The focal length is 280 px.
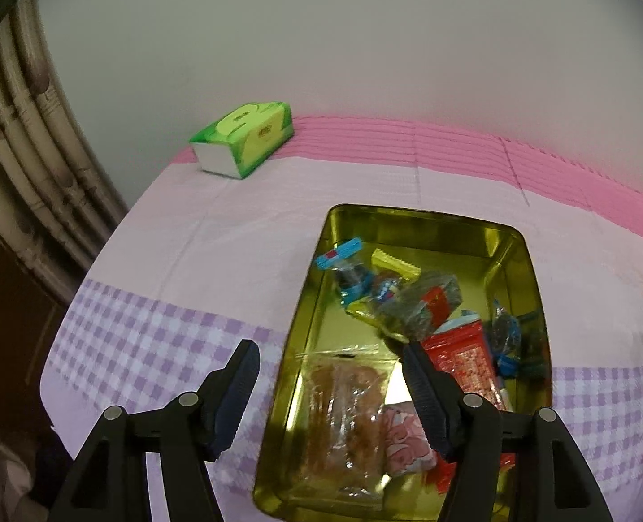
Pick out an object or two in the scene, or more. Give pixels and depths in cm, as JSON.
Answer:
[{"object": "red packet", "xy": [462, 359], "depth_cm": 15.8}, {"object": "gold tin", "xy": [423, 224], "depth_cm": 22.1}, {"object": "pink packet", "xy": [406, 444], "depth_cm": 13.1}]

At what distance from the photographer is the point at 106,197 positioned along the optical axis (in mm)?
710

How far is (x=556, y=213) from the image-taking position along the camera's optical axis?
26.0cm

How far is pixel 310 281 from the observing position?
19.3 cm

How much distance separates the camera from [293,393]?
0.557 ft

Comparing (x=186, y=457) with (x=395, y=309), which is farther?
(x=395, y=309)

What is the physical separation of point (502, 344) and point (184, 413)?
19.5 centimetres

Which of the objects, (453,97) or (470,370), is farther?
(453,97)

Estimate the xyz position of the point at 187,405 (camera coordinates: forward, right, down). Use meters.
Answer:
(0.067, -0.041, 0.043)

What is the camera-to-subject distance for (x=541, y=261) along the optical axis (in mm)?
222

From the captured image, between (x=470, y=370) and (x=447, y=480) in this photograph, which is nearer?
(x=447, y=480)

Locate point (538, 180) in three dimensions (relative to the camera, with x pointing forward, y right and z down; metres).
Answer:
(0.299, 0.317, -0.121)

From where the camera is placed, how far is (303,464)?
122mm

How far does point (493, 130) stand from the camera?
362 millimetres

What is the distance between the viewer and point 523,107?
0.306 m

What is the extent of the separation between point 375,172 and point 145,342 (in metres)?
0.320

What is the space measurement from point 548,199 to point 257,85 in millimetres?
505

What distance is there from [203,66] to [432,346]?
568 mm
